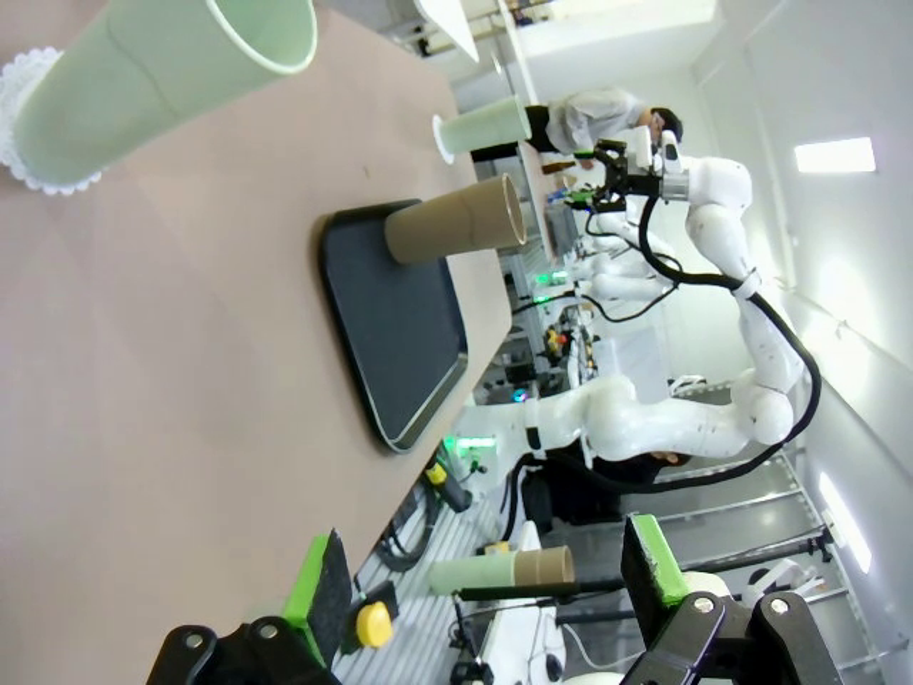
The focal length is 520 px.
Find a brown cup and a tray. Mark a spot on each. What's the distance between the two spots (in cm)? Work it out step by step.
Brown cup: pixel (457, 220), depth: about 58.0 cm
Tray: pixel (393, 328), depth: about 59.9 cm
Offset across the image: about 14.3 cm
Depth offset = 59.9 - 58.0 = 1.9 cm
Distance = sqrt(offset across the image^2 + depth offset^2) = sqrt(14.3^2 + 1.9^2) = 14.4 cm
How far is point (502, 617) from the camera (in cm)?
101.5
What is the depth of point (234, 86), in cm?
17.9
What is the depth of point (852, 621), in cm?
215.2
